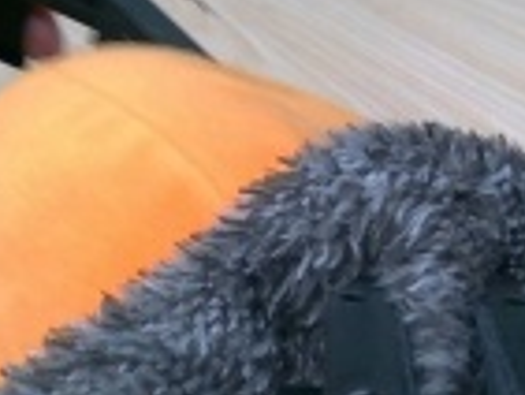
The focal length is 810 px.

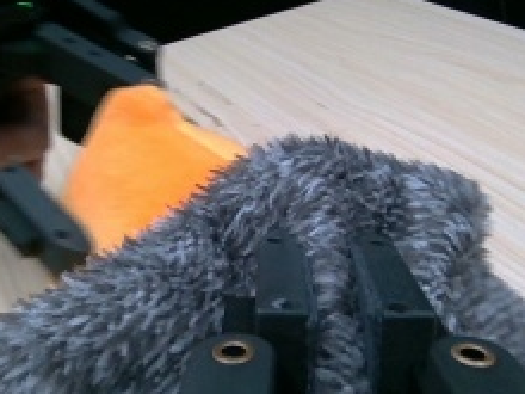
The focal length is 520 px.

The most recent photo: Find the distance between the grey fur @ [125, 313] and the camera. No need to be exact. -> About 8 cm
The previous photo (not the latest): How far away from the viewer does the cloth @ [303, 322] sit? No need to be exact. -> About 9 cm
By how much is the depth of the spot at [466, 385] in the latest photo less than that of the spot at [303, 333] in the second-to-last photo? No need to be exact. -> 3 cm
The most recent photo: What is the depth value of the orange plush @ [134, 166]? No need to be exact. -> About 17 cm
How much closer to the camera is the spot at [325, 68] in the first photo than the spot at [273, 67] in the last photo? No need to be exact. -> 13 cm
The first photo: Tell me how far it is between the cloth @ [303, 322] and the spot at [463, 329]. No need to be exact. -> About 2 cm
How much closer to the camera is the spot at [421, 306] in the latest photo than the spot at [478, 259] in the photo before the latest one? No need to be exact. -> 3 cm
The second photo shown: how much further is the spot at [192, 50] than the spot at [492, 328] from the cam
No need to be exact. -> About 46 cm
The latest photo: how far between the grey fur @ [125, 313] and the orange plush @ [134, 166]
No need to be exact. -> About 9 cm
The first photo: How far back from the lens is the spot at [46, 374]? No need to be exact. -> About 8 cm
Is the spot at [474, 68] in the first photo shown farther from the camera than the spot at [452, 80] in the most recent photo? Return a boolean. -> False
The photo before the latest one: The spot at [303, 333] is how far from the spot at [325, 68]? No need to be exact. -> About 29 cm
